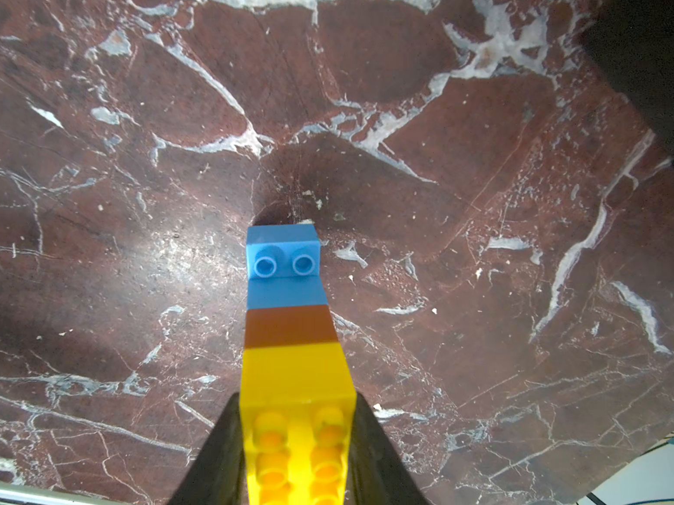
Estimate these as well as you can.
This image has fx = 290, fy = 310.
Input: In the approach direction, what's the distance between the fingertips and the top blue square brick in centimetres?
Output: 4.6 centimetres
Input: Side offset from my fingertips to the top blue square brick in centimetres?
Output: left by 0.6 centimetres
